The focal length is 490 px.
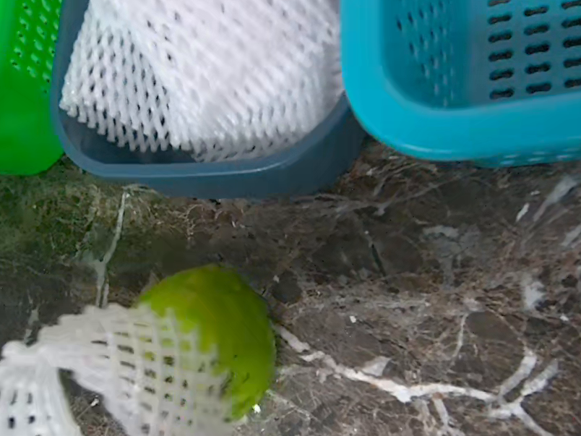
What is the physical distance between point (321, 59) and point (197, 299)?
10.6cm

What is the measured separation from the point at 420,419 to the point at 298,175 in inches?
4.72

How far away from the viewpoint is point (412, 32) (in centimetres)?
19.2

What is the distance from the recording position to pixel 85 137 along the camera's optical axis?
0.830 feet

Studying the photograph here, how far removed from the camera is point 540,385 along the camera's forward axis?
211 millimetres

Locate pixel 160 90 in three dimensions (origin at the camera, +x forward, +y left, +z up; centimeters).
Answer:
(26.7, 6.9, 6.0)

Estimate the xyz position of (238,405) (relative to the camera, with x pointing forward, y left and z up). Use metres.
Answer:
(0.204, 0.023, -0.078)

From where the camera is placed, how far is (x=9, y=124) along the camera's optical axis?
264 mm

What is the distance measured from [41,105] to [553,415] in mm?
298

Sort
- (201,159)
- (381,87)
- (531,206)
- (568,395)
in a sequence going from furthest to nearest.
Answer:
(201,159)
(531,206)
(568,395)
(381,87)

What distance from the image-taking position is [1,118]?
0.258 meters

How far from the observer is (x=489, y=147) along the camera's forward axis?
0.454 feet

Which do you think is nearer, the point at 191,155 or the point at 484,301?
the point at 484,301

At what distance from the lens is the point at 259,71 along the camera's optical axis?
211 mm

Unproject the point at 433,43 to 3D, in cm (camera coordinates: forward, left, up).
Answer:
(21.7, -5.8, 6.4)

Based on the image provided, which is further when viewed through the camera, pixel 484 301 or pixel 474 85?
pixel 474 85

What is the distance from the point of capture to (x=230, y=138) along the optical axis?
23.3 cm

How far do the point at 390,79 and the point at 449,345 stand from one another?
0.413 feet

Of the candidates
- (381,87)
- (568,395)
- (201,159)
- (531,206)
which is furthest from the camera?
(201,159)

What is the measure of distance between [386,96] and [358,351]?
0.127m

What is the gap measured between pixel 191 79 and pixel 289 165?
0.054m

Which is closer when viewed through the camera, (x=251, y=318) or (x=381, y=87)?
(x=381, y=87)

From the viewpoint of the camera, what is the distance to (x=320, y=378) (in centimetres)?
23.9
